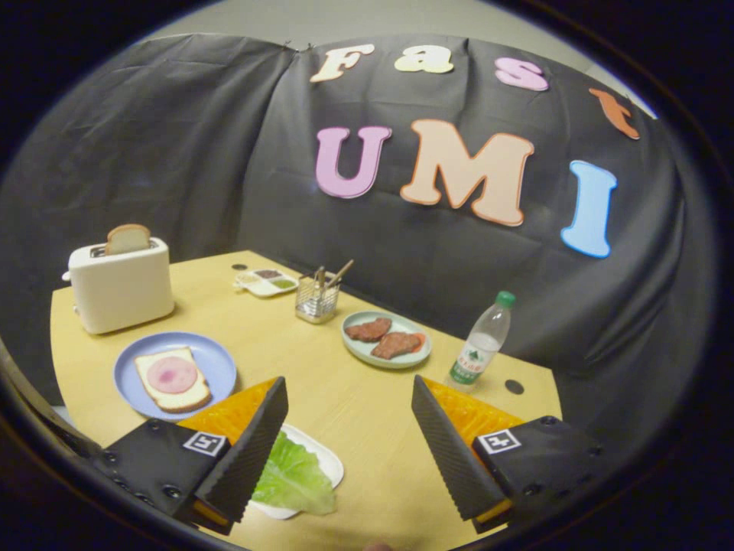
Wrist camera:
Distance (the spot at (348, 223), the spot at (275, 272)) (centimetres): 28.7
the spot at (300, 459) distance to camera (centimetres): 21.7
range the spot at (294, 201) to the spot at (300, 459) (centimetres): 86.0
